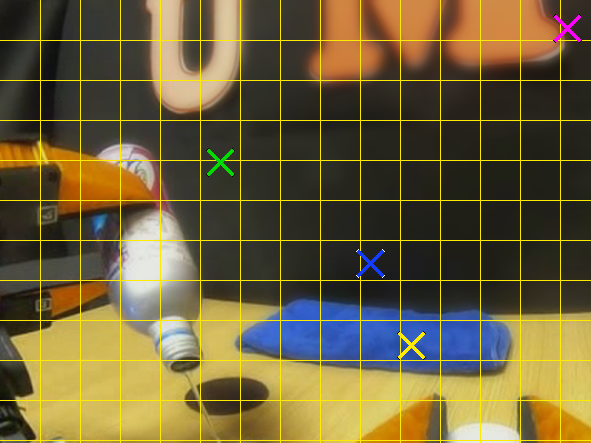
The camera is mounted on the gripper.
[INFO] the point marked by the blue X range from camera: 26.6 inches.
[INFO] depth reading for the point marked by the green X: 31.7 inches.
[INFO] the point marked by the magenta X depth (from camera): 17.2 inches.
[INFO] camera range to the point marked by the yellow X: 20.1 inches.
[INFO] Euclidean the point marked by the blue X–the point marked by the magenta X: 17.1 inches.
